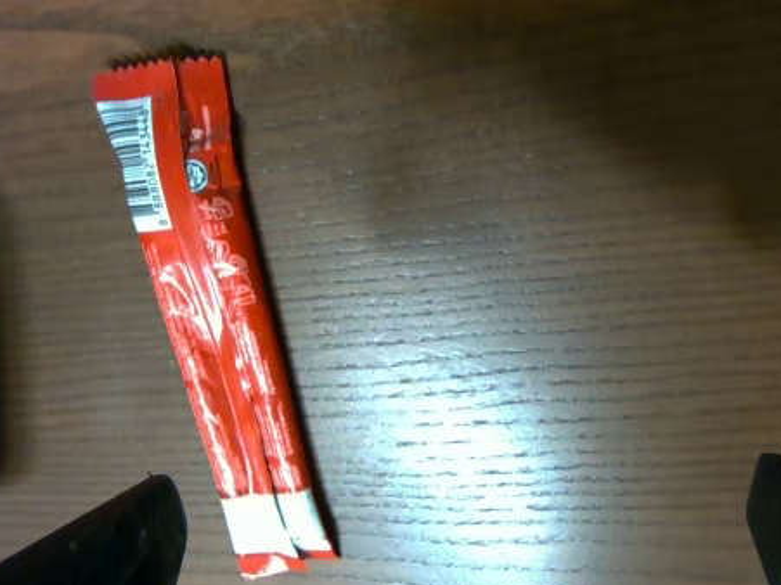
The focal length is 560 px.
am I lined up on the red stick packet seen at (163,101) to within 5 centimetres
no
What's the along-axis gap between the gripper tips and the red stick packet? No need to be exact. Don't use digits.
seven centimetres
